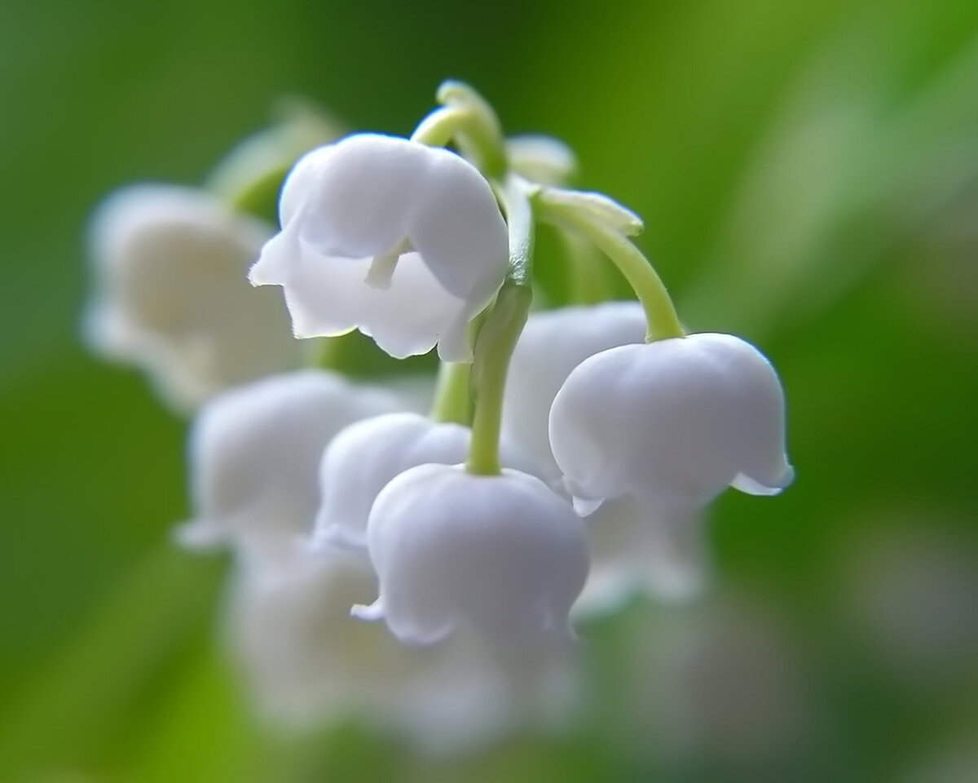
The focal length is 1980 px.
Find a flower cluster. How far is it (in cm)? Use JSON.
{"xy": [486, 440], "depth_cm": 6.8}
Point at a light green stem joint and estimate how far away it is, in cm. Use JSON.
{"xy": [495, 373], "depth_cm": 6.6}
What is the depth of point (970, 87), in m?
0.101
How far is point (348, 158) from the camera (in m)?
0.064
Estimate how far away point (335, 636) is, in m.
0.092
